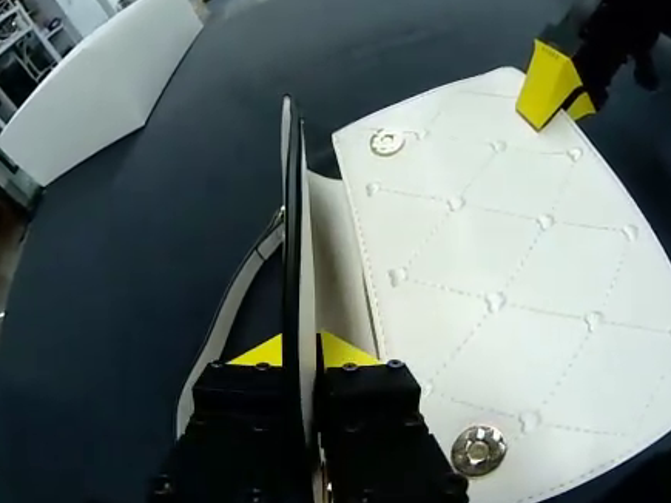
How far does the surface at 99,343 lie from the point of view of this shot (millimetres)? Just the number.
214
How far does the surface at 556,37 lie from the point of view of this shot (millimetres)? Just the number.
106
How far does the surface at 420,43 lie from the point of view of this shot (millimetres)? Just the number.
289
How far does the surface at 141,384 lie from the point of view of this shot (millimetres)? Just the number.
186
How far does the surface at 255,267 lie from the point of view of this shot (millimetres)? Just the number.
207
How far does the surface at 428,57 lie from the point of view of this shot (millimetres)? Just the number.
273
